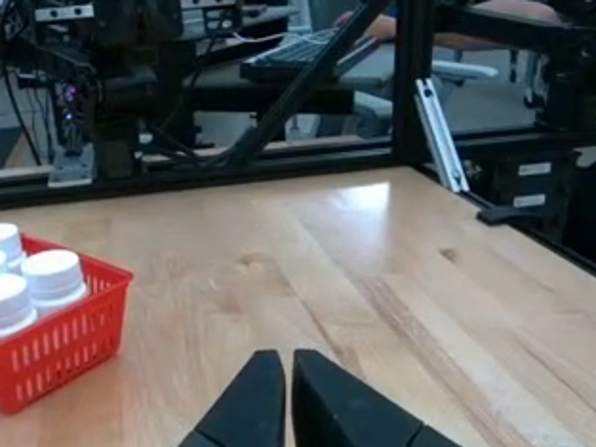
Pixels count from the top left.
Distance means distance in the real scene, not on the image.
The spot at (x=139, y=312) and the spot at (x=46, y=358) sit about 11.2 cm from each other.
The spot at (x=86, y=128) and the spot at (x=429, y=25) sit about 41.3 cm from each other.
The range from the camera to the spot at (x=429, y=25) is 74.8 cm.
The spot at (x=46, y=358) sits 35.0 cm from the camera.
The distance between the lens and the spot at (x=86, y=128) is 69.6 cm.
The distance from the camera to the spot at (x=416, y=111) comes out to 78.1 cm.
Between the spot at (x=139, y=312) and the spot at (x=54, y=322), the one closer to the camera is the spot at (x=54, y=322).
